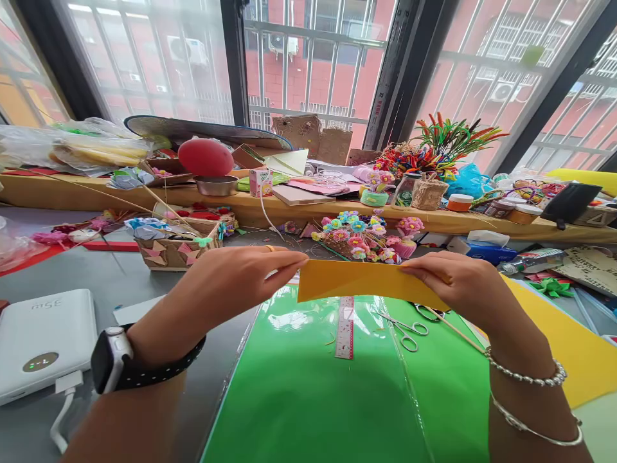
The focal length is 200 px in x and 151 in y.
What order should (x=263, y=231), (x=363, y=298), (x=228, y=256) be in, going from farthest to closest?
(x=263, y=231), (x=363, y=298), (x=228, y=256)

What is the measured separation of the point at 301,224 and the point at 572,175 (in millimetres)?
1521

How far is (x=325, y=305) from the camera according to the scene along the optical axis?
0.36m

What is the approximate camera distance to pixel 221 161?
0.51 metres

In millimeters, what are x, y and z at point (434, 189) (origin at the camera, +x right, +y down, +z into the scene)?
(339, -152, 505)

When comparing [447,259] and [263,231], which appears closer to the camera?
[447,259]

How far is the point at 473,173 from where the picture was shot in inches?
24.70

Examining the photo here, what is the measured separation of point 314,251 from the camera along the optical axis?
1.733 feet

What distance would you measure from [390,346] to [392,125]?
1.11 metres

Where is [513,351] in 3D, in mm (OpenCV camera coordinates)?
(155, 121, 138)

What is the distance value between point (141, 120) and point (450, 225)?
1.11 m

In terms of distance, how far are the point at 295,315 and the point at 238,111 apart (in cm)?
112.2

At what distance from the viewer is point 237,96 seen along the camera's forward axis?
0.91m

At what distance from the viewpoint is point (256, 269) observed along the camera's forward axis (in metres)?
0.15

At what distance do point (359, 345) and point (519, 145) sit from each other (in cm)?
138.6

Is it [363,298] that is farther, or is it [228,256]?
[363,298]

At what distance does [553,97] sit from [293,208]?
132.0cm

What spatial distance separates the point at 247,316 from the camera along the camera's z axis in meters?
0.34

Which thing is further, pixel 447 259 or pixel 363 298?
pixel 363 298

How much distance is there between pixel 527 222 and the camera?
489mm

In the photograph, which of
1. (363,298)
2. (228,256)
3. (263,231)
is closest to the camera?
(228,256)

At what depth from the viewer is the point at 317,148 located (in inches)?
39.85

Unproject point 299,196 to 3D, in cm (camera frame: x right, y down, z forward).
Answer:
(-2.2, -12.6, 55.1)
